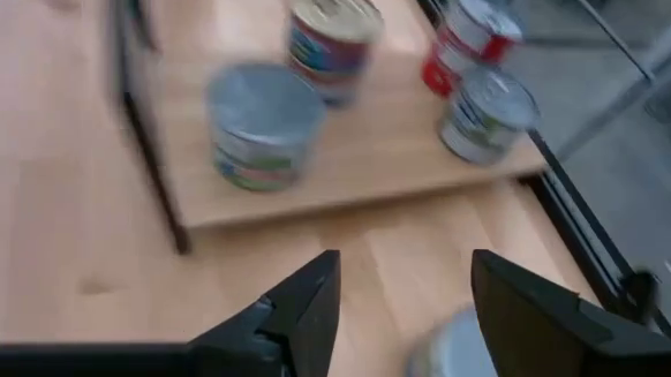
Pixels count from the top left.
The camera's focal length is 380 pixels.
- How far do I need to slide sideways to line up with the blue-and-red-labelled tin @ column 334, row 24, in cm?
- 4.0 centimetres to the left
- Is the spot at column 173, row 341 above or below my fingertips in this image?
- below
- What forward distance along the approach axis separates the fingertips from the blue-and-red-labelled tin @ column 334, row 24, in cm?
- around 26.8 centimetres
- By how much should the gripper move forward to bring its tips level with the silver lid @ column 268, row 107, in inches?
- around 7.6 inches
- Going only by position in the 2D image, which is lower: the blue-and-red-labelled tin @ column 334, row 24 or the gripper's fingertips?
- the gripper's fingertips
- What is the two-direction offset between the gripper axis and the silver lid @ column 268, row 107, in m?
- 0.086 metres to the left, then 0.025 metres up
